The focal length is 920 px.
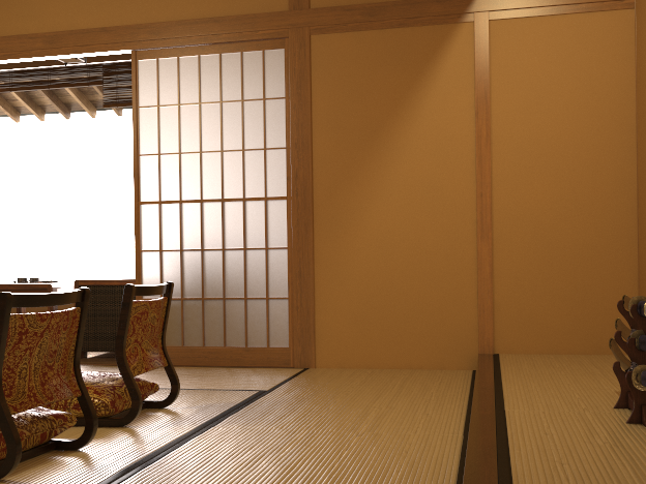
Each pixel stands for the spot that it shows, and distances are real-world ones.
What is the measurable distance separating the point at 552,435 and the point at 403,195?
8.72 feet

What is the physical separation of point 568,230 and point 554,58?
94 cm

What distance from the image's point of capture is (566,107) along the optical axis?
513cm

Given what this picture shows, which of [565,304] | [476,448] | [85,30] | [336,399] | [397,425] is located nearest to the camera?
[476,448]

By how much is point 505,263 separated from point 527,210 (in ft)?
1.02

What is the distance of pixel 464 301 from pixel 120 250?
942cm

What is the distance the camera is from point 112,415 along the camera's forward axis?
11.4 ft

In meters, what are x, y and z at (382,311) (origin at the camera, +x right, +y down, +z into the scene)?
(0.34, 0.40, 5.28)

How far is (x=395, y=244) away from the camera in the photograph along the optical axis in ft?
17.3

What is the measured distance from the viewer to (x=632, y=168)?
5068 mm

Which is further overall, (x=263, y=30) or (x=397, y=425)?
(x=263, y=30)

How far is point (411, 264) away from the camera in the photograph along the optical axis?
526cm

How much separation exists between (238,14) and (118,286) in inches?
74.9

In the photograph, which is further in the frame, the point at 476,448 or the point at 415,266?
the point at 415,266

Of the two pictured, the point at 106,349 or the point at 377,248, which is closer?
the point at 377,248

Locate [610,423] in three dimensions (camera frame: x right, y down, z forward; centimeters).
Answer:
(90, 57, 296)

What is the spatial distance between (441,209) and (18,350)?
3.07 meters

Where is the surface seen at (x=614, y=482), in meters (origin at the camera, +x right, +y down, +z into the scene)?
(0.68, 0.56, 2.19)

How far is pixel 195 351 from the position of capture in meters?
5.49

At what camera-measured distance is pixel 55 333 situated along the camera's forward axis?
9.19 feet

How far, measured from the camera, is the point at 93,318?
5.96m

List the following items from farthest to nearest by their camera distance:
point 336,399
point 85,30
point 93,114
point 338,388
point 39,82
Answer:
point 93,114, point 39,82, point 85,30, point 338,388, point 336,399

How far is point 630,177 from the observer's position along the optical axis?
16.6 ft
